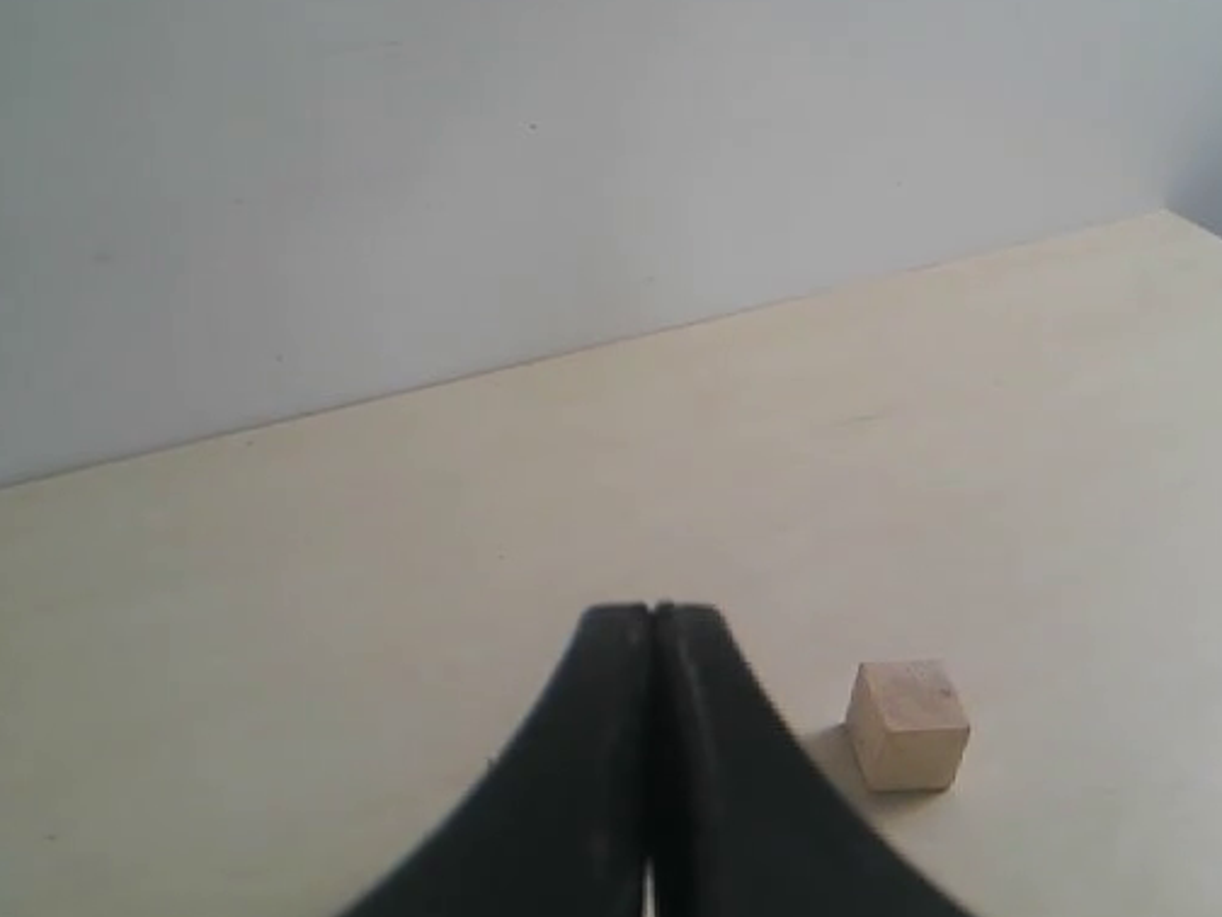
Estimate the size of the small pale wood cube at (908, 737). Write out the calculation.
Actual span ≈ 5.4 cm
Endpoints: (908, 663), (908, 789)
Span in the image = 789 − 663 = 126 px
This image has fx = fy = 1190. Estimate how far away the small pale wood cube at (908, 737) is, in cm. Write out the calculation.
Depth = focal length × actual span / span in the image = 1190 × 5.4 / 126 = 51.0 cm
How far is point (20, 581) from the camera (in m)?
0.58
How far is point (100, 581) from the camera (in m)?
0.58
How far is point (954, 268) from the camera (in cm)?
93.0
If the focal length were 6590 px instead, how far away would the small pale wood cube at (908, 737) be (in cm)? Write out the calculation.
Depth = focal length × actual span / span in the image = 6590 × 5.4 / 126 = 282.4 cm
